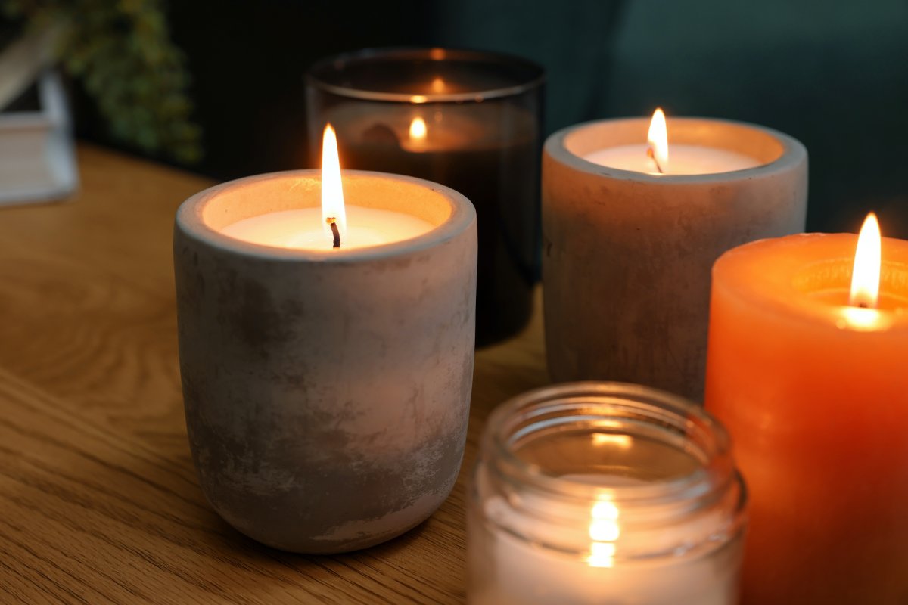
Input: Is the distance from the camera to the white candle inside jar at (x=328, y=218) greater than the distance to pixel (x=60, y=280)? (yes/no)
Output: no
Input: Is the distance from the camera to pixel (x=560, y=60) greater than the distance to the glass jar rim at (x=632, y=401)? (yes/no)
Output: yes
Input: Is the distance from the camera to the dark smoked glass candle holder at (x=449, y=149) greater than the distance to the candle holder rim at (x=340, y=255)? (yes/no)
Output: yes
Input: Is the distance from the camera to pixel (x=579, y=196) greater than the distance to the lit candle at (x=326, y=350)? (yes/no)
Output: yes
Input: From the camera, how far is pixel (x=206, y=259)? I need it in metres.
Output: Estimated at 0.40 metres.
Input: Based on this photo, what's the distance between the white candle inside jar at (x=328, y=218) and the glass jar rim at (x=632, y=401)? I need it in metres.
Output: approx 0.11 metres
